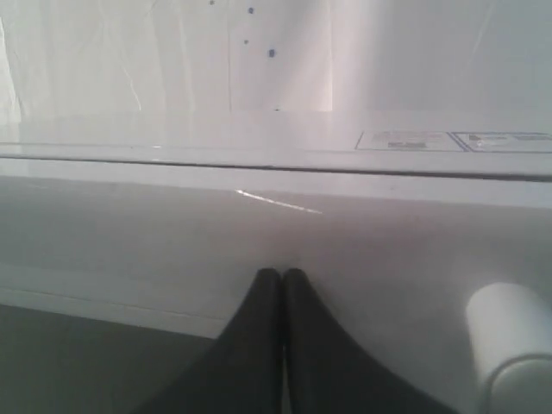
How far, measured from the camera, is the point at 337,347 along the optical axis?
0.08 metres

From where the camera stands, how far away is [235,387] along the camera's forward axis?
6.4 centimetres

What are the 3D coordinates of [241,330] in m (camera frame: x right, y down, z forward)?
(-0.007, 0.028, 0.084)

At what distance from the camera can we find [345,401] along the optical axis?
0.197 ft

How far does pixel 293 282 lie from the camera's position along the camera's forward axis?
10.6 centimetres

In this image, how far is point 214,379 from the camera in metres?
0.07

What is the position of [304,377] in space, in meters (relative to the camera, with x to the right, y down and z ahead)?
(0.005, 0.030, 0.069)

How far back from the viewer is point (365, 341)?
4.74 inches

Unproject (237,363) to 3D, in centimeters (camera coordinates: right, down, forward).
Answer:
(-0.6, 2.9, 7.3)

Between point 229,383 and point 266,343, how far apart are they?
1.5 cm

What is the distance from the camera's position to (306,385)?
0.216ft

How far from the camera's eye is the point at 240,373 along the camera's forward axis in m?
0.07

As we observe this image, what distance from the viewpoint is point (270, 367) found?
7.2 centimetres

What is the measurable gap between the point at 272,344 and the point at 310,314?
12 mm
